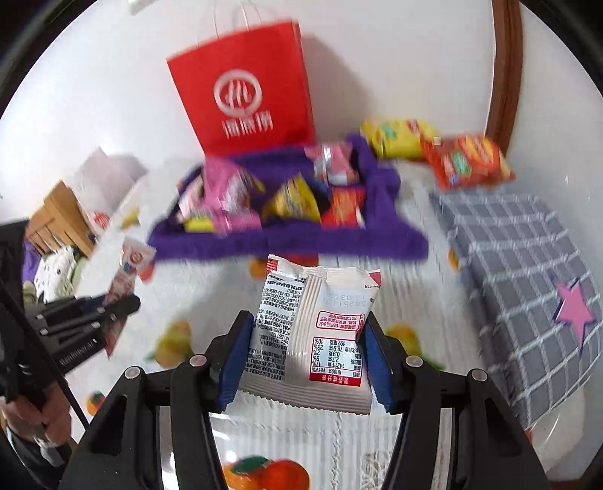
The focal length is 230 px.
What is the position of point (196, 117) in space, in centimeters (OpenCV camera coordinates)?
(-20.5, -26.3, 34.3)

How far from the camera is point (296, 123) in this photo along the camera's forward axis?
1.191 feet

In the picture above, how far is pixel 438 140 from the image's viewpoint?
1.035ft

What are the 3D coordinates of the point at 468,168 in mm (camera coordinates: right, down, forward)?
(271, -147, 296)

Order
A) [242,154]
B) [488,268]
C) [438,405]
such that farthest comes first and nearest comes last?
[242,154], [488,268], [438,405]

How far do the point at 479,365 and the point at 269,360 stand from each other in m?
0.21

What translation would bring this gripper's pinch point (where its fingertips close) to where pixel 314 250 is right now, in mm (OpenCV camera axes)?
(9, -45, 138)

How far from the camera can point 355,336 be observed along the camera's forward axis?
10.1cm

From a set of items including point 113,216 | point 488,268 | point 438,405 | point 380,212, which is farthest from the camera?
point 113,216

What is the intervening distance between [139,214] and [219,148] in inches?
8.98

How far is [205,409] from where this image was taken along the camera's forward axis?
58mm

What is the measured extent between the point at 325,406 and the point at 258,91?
41.8cm

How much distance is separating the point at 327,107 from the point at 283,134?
0.485ft

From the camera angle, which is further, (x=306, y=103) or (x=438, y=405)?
(x=306, y=103)

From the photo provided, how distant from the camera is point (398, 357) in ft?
0.26

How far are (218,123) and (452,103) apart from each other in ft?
1.72

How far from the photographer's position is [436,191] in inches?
11.19

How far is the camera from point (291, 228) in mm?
261

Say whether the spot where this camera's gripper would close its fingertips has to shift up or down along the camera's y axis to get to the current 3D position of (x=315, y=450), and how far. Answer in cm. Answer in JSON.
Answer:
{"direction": "down", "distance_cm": 13.2}

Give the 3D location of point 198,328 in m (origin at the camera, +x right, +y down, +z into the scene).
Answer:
(-0.124, 0.082, 0.239)

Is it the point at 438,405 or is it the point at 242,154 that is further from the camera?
the point at 242,154

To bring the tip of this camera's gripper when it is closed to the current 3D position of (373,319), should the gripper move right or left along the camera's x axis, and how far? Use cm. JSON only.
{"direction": "right", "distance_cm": 3.2}

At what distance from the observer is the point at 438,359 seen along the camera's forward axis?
0.18m

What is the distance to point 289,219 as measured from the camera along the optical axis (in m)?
0.31

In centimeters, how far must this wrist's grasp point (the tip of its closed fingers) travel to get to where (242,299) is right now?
14.6

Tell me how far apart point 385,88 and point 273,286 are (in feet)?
1.65
